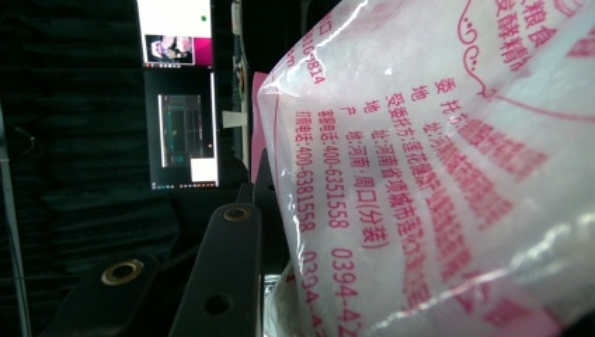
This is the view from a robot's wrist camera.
- So how much further back is the lit monitor located at <178, 106> than pixel <533, 159>, then? Roughly is fine.
- 1.8 m
- Depth reading at pixel <225, 200>? Roughly is fine.
- 2.0 m
- dist the lit monitor located at <178, 106> to pixel <244, 42>? Roughly is fine.
- 0.8 m
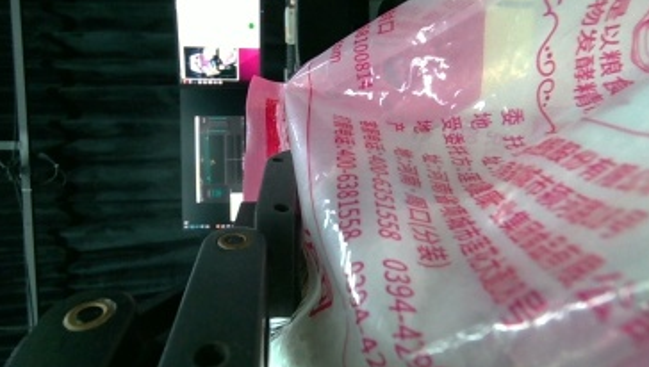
- Depth reading at the lit monitor located at <214, 57>? Roughly is fine.
- 1.9 m
- dist the lit monitor located at <214, 57> to pixel <91, 187>? Roughly is fine.
- 1.0 m
